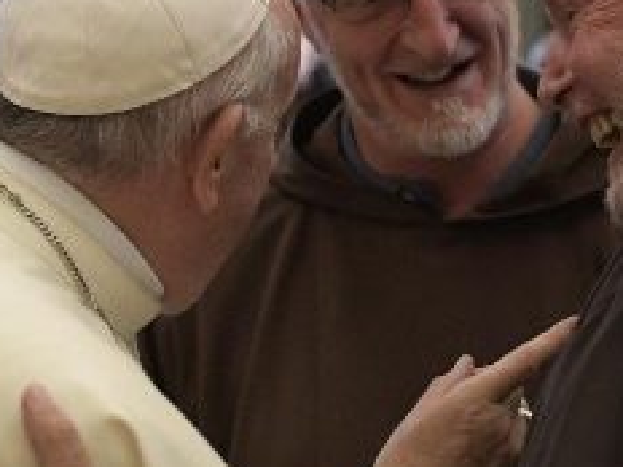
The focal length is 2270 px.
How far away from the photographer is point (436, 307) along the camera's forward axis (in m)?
2.79

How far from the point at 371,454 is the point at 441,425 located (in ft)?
2.23

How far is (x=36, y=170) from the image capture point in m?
2.02

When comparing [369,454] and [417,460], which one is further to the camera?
[369,454]

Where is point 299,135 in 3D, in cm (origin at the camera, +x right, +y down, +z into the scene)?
(-2, -13, 302)

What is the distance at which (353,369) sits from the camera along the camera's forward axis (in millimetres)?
2770

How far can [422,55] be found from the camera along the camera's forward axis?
8.94 ft

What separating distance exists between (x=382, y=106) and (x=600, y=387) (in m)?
1.12

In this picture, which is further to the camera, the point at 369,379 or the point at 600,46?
the point at 369,379

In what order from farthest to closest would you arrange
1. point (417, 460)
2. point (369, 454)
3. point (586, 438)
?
point (369, 454) → point (417, 460) → point (586, 438)

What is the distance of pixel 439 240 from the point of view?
2.82 m

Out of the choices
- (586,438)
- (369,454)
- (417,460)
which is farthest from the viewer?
(369,454)

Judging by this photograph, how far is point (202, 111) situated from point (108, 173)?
99mm

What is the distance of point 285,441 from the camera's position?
2715mm

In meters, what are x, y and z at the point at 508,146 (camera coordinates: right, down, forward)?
(0.25, -0.11, 2.85)

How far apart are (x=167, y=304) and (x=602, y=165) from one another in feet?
2.83

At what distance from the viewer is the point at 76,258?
78.8 inches

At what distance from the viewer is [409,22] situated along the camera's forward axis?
107 inches

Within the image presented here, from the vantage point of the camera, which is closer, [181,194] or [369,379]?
[181,194]

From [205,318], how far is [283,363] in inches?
5.2

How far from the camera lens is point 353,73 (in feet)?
9.17

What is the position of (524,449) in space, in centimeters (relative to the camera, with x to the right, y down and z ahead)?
(17, 18, 183)

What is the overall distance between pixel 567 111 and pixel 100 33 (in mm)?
438
